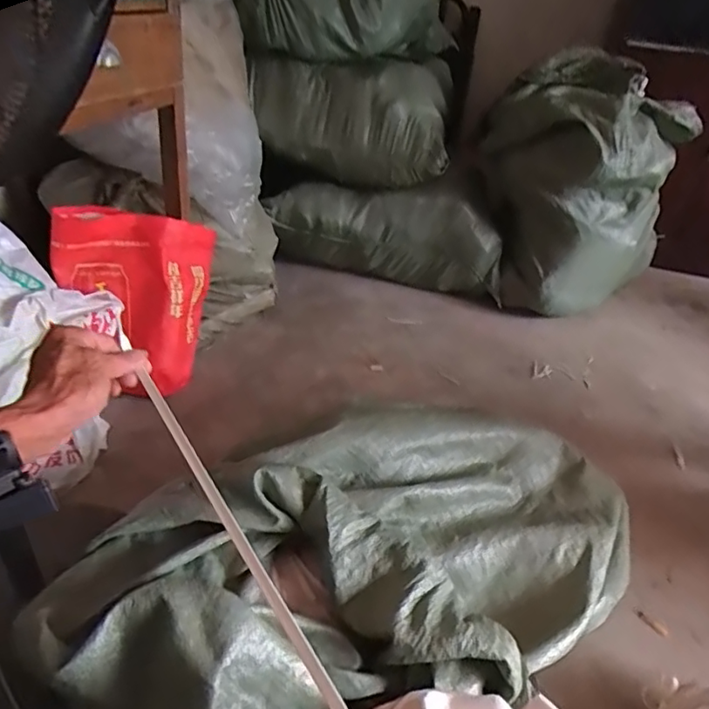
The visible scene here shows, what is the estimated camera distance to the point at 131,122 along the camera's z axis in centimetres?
110.3

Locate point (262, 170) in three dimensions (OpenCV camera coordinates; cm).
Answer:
(-24.6, -49.1, 151.0)

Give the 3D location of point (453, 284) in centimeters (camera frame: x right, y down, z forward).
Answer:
(31.9, -22.6, 182.4)

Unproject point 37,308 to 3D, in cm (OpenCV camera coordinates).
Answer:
(-58.9, -8.6, 106.3)

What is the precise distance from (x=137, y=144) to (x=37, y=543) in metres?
0.807

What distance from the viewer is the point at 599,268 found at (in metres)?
1.705

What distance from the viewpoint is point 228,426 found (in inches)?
49.61

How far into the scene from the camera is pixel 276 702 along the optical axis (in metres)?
0.671

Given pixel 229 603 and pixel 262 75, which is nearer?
pixel 229 603

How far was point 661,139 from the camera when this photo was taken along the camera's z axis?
153.0cm

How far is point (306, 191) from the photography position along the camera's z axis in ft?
5.644

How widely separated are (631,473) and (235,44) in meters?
1.365

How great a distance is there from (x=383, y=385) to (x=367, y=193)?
62.5 centimetres

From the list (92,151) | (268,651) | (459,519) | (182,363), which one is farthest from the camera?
(182,363)

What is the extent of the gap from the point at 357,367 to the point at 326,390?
11.7cm

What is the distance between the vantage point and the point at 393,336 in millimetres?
1649

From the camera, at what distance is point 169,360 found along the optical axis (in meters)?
1.292

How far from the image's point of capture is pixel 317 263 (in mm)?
1870

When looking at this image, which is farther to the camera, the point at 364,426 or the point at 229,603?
the point at 364,426

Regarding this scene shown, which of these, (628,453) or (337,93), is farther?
(337,93)

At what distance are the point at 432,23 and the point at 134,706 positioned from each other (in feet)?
6.781

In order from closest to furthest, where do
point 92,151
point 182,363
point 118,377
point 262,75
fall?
point 118,377 < point 92,151 < point 182,363 < point 262,75

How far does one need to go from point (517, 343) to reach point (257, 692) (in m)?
1.245
